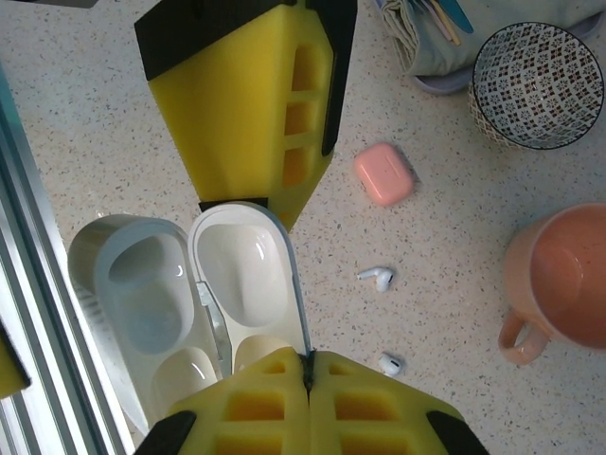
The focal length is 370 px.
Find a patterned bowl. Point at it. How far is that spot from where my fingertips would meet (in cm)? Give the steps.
Where the fingertips would meet: at (309, 369), depth ≈ 9.3 cm
Patterned bowl: at (537, 82), depth ≈ 36.4 cm
Ahead = object depth − fingertip depth = 36.4 − 9.3 = 27.1 cm
Right of the fingertips ≈ 23.0 cm
Down from the fingertips ≈ -18.2 cm
Straight-line distance = √(ahead² + right² + down²) = √(27.1² + 23.0² + (-18.2)²) = 39.9 cm
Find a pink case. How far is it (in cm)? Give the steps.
Pixel: (382, 171)
Opposite edges: (368, 149), (399, 200)
Size in the image = √((399 − 368)² + (200 − 149)²) = 60 px
True size ≈ 5.7 cm
Depth = focal length × true size ÷ size in the image = 370 × 5.7 ÷ 60 = 35.1 cm
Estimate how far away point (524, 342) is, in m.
0.284
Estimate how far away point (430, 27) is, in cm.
37.3
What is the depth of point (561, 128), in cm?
34.0
